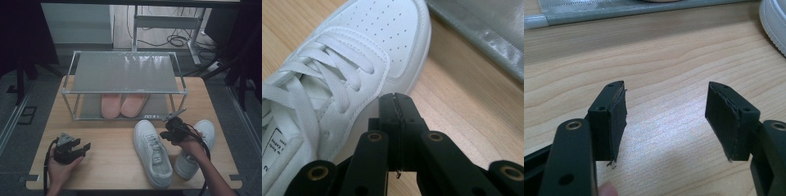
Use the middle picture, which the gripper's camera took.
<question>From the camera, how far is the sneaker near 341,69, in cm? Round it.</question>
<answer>10</answer>
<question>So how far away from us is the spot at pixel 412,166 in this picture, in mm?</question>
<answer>81</answer>
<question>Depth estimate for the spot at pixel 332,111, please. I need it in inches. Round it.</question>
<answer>4</answer>
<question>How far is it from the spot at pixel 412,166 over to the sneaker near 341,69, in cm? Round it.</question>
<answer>7</answer>
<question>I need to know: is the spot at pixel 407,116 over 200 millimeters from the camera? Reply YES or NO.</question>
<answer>NO</answer>
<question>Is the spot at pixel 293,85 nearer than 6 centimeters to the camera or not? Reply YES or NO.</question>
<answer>NO</answer>
